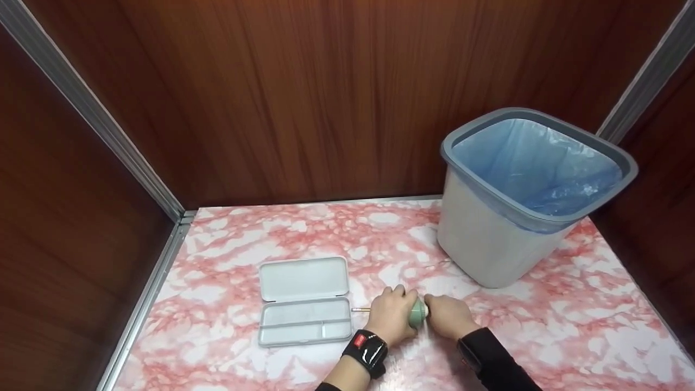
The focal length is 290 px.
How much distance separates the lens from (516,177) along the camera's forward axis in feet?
2.079

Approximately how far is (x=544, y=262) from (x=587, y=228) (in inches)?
6.52

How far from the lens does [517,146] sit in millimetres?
612

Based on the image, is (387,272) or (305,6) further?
(387,272)

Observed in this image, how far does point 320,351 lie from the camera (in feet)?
1.944

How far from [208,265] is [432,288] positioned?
0.568 meters

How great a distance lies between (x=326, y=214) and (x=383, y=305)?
353 millimetres

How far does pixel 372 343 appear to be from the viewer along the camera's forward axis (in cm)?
48.0

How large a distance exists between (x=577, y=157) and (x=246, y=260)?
75.8 cm

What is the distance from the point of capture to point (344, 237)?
774 mm

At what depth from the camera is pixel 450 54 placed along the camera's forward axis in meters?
0.575

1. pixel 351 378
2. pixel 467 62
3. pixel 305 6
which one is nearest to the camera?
pixel 351 378

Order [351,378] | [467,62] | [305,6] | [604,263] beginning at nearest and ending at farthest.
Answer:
[351,378] < [305,6] < [467,62] < [604,263]

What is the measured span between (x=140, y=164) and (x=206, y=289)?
14.70 inches

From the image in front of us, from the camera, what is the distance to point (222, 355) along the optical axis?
1.974 feet

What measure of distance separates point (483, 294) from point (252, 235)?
602mm

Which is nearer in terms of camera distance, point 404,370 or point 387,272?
point 404,370

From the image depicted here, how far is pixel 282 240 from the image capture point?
786 millimetres

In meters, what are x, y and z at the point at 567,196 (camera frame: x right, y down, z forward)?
(0.408, -0.003, 0.517)

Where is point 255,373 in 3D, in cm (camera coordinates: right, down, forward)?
(-17.3, 35.1, 57.2)

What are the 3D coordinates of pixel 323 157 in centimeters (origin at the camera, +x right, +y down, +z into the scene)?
(-5.0, -10.9, 77.4)

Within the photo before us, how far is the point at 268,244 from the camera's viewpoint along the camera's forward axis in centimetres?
78.0

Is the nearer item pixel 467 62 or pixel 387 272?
pixel 467 62
